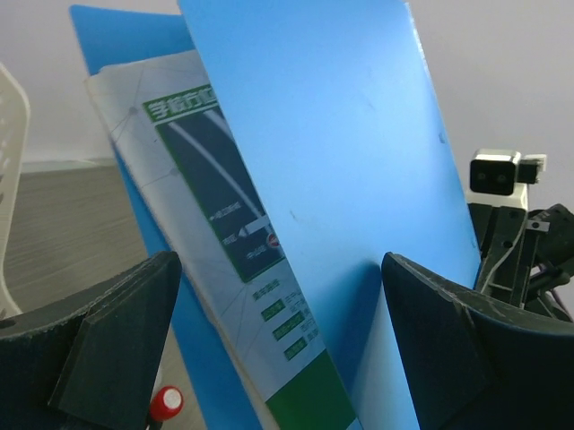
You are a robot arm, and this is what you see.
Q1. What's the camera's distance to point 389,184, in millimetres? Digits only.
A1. 180

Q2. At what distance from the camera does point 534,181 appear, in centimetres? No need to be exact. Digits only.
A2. 34

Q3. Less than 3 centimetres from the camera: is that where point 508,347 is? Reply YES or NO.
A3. NO

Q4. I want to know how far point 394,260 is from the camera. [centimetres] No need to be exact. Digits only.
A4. 13

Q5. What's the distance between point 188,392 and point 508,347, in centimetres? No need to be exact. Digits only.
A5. 56

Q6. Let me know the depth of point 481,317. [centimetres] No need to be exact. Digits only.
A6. 8

